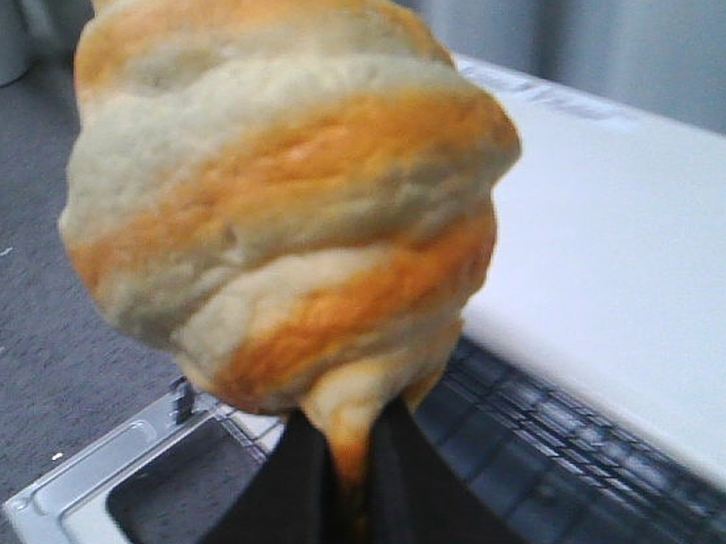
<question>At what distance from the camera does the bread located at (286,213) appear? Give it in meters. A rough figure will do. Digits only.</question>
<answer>0.09</answer>
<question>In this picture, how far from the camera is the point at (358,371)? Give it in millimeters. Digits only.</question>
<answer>96</answer>
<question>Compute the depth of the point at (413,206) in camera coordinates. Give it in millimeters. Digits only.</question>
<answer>98</answer>
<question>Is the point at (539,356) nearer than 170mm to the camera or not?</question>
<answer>No.</answer>
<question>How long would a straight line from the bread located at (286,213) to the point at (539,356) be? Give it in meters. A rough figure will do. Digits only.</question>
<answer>0.15</answer>
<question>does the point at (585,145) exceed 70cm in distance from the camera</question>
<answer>No.</answer>
